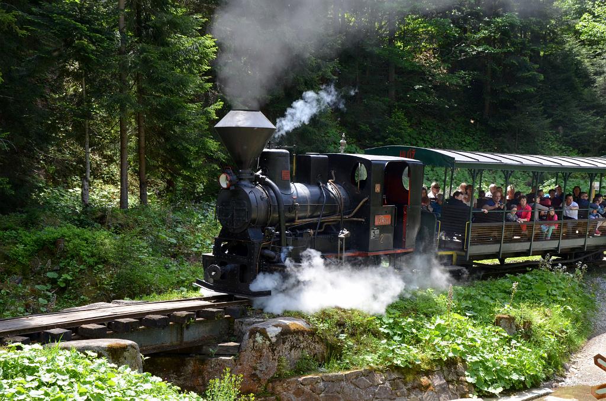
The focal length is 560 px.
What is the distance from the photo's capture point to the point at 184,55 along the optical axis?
12297mm

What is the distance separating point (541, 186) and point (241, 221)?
2025cm

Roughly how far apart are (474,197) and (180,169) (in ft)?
22.6

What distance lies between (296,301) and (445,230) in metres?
5.24

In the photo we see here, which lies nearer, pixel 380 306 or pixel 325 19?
pixel 380 306

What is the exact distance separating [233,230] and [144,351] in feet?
7.43

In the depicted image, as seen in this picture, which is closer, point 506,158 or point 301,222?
point 301,222

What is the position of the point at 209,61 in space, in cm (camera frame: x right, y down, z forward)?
(-260, -385, 1544)

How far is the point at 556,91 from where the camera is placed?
28.6m

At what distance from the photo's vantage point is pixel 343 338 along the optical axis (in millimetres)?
7672

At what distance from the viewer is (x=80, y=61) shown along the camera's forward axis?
38.4ft

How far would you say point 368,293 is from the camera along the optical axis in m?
9.02

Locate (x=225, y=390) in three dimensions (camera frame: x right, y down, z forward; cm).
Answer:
(-83, 204, 598)

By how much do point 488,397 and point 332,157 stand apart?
15.5 ft

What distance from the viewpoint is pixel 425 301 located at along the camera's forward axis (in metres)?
9.36

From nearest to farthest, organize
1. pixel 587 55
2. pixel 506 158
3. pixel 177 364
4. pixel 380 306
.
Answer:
pixel 177 364 → pixel 380 306 → pixel 506 158 → pixel 587 55

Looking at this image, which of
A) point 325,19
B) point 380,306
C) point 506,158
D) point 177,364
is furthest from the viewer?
point 325,19

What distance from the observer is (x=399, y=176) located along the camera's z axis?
10.2 m

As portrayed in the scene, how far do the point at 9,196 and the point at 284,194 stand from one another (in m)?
6.17

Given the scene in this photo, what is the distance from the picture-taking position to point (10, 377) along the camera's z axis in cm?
454

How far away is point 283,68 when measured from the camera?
15.5 m

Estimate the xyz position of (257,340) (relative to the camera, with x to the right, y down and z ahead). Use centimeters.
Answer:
(-57, 176, 701)
